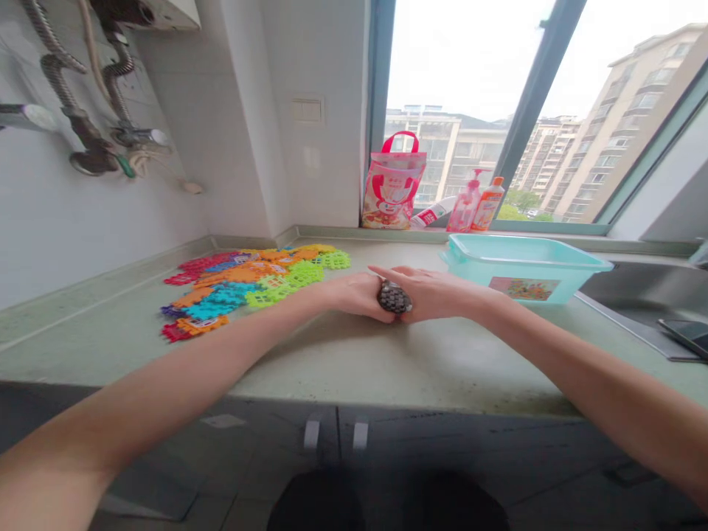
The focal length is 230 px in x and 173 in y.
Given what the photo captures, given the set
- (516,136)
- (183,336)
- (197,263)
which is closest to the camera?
(183,336)

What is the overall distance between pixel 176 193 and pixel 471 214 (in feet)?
2.601

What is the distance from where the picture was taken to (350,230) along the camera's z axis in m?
0.771

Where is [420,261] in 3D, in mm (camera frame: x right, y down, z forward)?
(254, -23, 850)

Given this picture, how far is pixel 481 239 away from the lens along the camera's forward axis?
18.42 inches

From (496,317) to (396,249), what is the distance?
0.609 meters

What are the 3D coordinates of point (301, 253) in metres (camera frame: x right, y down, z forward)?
(-0.129, -0.040, 0.574)

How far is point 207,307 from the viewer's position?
0.379m

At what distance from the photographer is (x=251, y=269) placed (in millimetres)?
472

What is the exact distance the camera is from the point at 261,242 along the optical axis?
63.1 centimetres

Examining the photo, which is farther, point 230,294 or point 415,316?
point 230,294

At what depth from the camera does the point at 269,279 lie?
0.461 meters

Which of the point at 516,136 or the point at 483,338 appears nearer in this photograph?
the point at 483,338

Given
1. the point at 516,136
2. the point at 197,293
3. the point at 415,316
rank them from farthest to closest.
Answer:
the point at 516,136 > the point at 197,293 > the point at 415,316

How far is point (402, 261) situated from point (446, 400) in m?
0.656

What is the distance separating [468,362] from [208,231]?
2.345 feet

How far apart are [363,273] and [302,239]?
18.48 inches

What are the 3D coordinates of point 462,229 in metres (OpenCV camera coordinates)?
(0.366, -0.161, 0.737)

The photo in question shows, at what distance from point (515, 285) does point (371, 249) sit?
0.506 m

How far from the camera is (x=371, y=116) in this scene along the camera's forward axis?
650mm

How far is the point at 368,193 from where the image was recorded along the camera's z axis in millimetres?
675

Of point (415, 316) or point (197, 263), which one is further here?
point (197, 263)

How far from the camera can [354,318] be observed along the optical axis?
0.356 m
